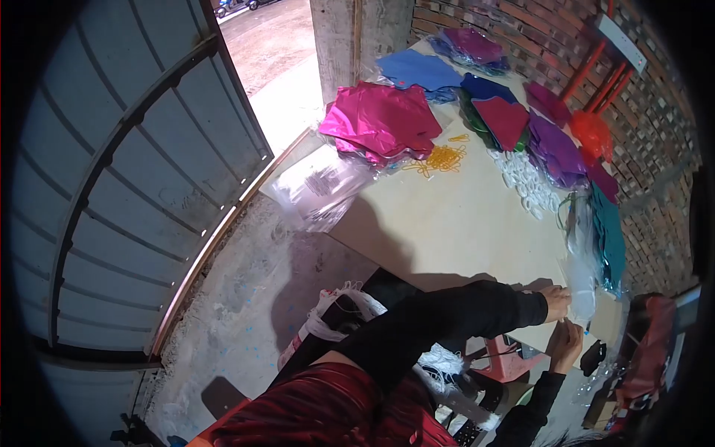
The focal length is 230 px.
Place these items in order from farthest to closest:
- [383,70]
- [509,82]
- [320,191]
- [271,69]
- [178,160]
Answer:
[271,69]
[178,160]
[509,82]
[383,70]
[320,191]

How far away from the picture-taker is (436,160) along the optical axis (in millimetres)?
459

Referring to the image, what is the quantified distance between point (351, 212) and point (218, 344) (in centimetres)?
129.6

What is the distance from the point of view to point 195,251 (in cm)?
115.0

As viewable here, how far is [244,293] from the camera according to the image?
45.26 inches

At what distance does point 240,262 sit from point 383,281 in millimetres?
1037

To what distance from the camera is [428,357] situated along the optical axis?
0.47 metres

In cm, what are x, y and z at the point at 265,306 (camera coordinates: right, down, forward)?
(-54.0, 46.8, 112.2)

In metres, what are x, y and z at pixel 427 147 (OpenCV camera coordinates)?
(0.133, -0.153, 0.438)

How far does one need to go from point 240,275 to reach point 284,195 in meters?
1.01

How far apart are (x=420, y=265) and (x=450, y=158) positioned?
0.25 meters

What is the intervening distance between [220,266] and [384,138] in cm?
128.7

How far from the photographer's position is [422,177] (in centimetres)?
44.4

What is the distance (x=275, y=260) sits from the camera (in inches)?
47.80

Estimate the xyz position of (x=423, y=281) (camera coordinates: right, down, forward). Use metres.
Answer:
(0.102, 0.100, 0.370)

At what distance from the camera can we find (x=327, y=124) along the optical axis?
1.532 ft

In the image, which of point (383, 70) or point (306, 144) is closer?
point (306, 144)

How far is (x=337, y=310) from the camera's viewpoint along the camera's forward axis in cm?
49.7

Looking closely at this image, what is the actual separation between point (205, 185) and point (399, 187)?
3.725 ft

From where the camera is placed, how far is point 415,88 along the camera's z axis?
51.0 cm

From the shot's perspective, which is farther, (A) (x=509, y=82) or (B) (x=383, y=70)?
(A) (x=509, y=82)

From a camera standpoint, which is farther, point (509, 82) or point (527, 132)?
point (509, 82)

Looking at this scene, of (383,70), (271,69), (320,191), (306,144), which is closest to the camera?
(320,191)
